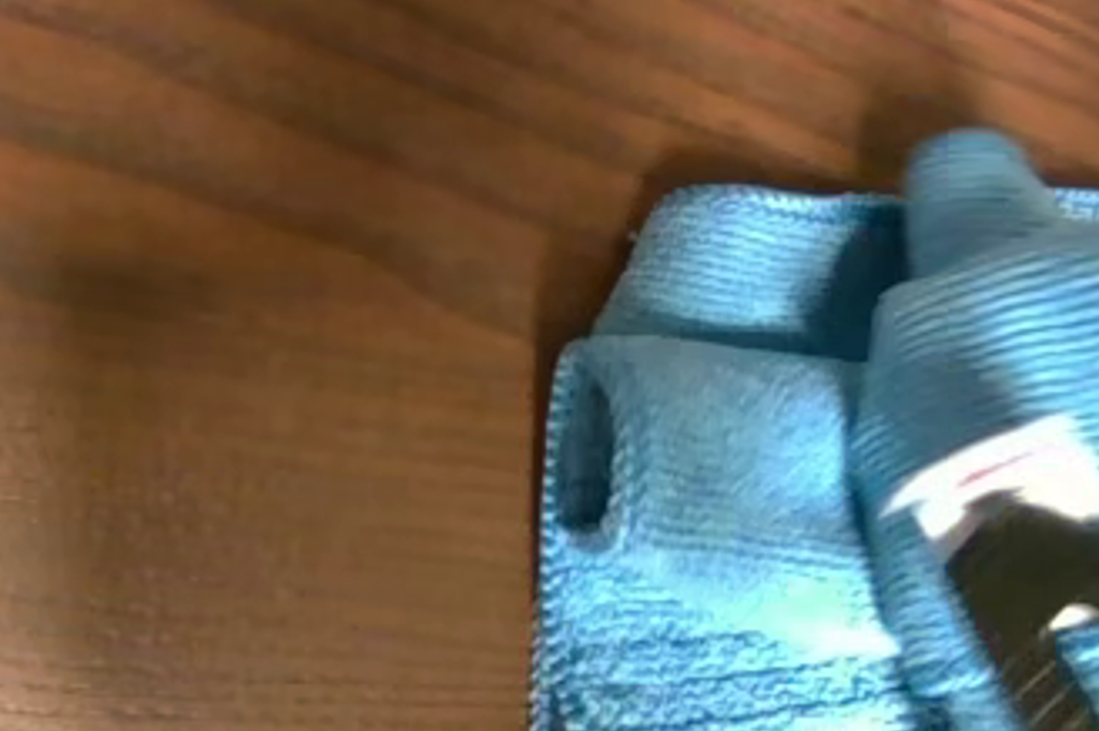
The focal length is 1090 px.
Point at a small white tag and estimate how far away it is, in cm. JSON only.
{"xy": [1030, 464], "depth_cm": 14.0}
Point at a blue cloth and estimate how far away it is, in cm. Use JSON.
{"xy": [715, 501], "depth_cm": 15.8}
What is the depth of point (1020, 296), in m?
0.144
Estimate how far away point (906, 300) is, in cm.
15.4
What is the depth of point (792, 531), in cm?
16.3
